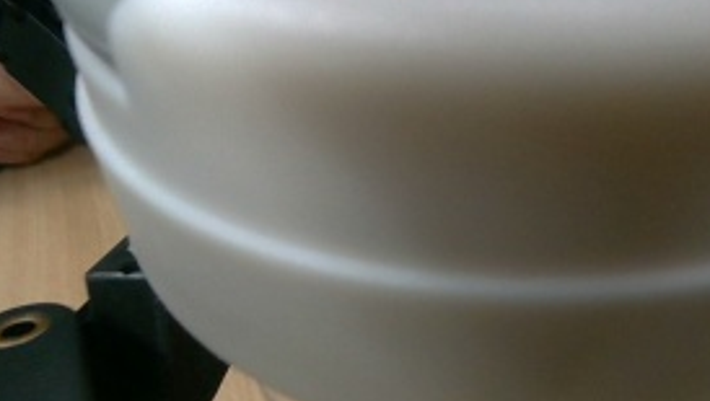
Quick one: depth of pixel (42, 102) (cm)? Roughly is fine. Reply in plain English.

It's 25 cm away.

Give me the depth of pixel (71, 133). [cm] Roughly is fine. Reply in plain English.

That's 27 cm.

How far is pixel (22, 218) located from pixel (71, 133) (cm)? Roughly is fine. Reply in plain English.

Around 5 cm.

